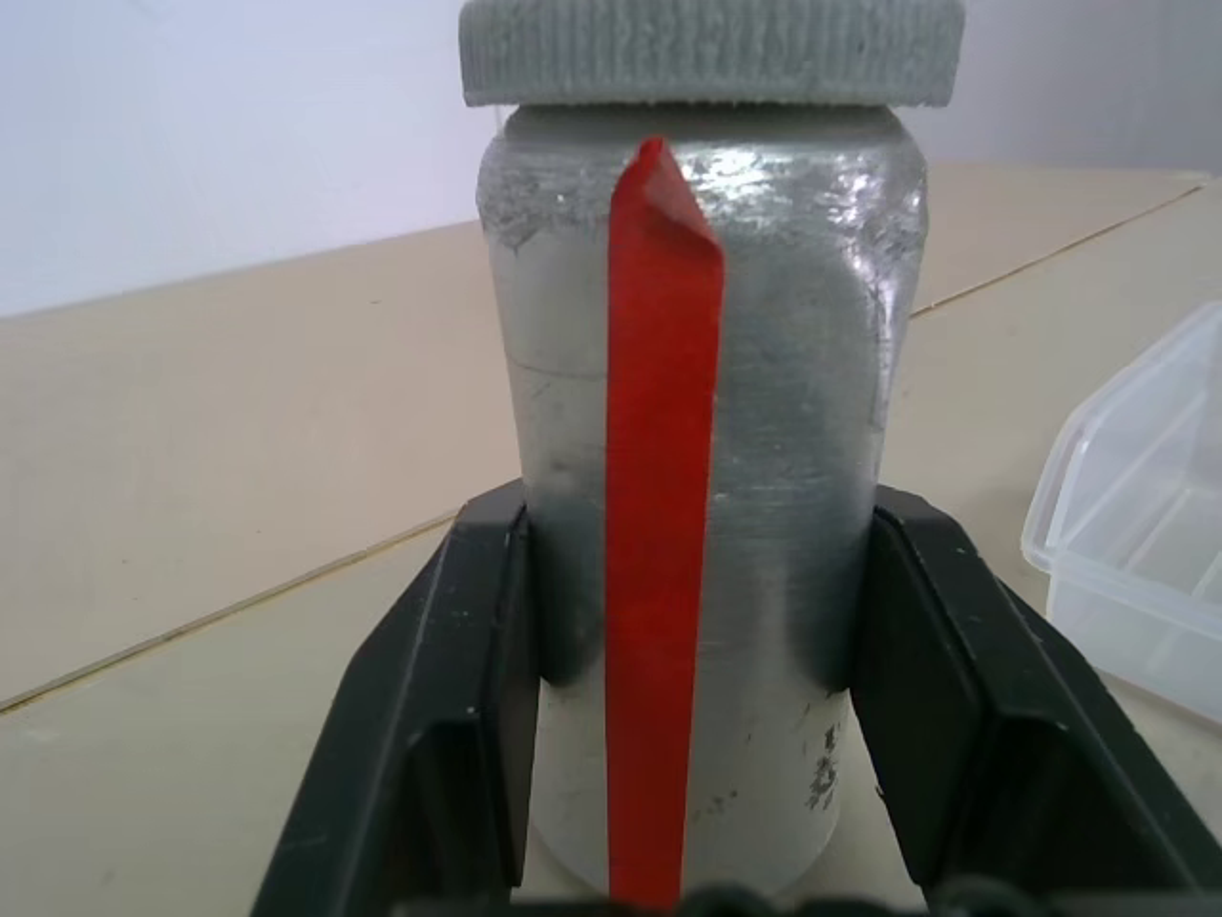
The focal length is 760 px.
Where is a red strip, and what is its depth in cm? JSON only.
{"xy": [642, 654], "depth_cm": 6.9}
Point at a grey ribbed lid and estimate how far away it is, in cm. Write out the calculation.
Location: (531, 52)
Edges: (461, 52), (957, 52)
Size in pixels = 957 - 461 = 496 px
True size ≈ 4.1 cm
Depth = focal length * true size / size in pixels = 760 * 4.1 / 496 = 6.3 cm
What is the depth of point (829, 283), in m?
0.063
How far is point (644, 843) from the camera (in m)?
0.079
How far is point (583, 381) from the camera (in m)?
0.068
